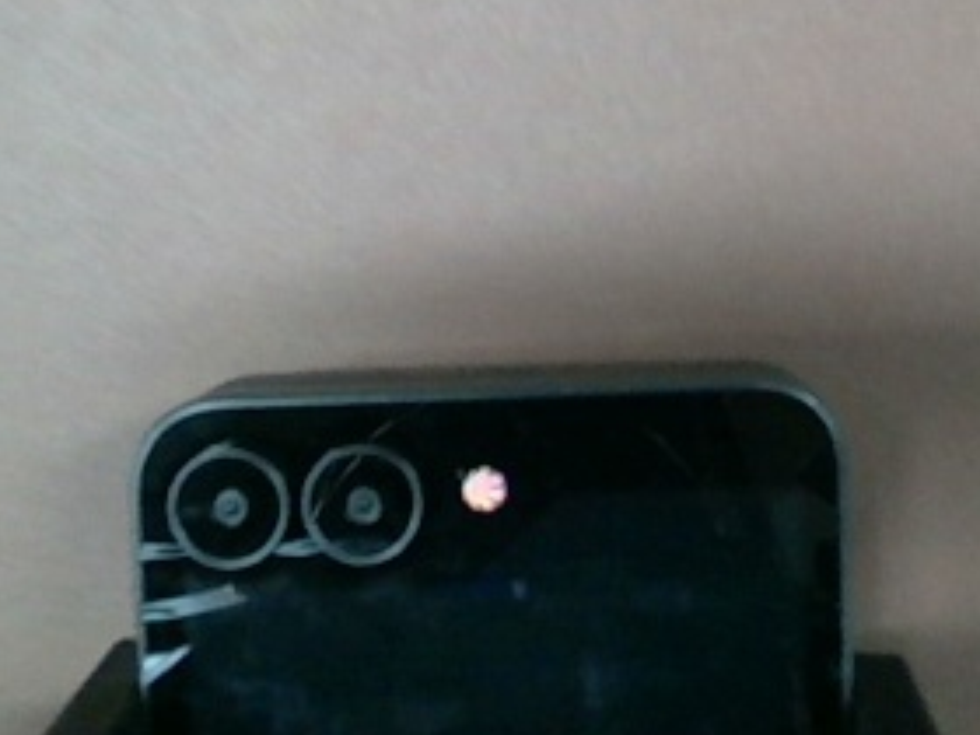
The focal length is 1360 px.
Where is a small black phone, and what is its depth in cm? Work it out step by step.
Pixel: (498, 645)
Endpoints: (148, 707), (845, 707)
Apparent span = 845 - 148 = 697 px
True span: about 7.2 cm
Depth = focal length * true span / apparent span = 1360 * 7.2 / 697 = 14.0 cm
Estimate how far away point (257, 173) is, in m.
0.155
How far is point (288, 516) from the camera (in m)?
0.138
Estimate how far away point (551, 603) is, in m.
0.139
